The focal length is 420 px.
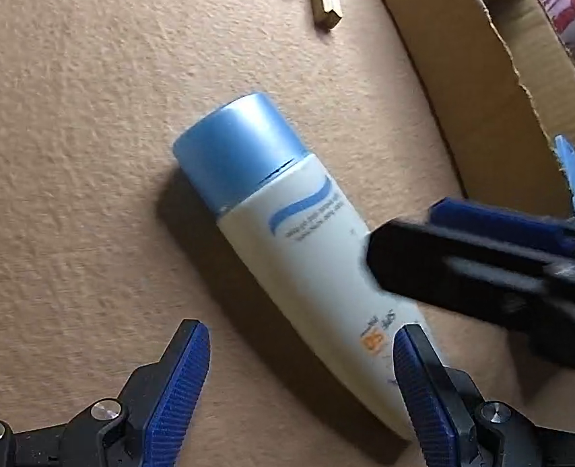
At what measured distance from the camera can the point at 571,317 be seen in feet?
0.201

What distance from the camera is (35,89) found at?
12.0 centimetres

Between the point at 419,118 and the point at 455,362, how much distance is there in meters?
0.135

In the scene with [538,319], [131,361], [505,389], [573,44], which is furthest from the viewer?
[573,44]

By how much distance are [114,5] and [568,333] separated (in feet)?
0.618

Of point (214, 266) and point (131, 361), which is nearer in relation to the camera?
point (131, 361)

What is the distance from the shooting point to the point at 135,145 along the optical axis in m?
0.135

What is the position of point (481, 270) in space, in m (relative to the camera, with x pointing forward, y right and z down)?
(0.082, 0.041, 0.008)

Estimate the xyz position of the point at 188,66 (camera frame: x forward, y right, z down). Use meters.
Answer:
(0.155, -0.040, -0.067)

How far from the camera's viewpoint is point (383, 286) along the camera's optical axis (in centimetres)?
10.0

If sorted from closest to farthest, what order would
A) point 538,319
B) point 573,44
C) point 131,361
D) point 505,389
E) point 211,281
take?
point 538,319 < point 131,361 < point 211,281 < point 505,389 < point 573,44

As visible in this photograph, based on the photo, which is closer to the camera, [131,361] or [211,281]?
[131,361]

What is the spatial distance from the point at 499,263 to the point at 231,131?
8.6 cm

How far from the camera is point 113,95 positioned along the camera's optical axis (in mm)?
136

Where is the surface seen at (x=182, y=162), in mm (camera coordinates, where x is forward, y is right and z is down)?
(131, -34, -23)

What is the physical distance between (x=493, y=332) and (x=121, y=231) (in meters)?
0.193

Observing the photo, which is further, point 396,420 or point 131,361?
point 396,420

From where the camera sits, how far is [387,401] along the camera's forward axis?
0.451ft

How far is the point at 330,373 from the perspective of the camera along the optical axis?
0.491 feet

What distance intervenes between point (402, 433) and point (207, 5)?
0.667 ft

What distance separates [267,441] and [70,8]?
181mm

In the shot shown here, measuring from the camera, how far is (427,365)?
0.093m

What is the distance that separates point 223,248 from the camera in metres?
0.143
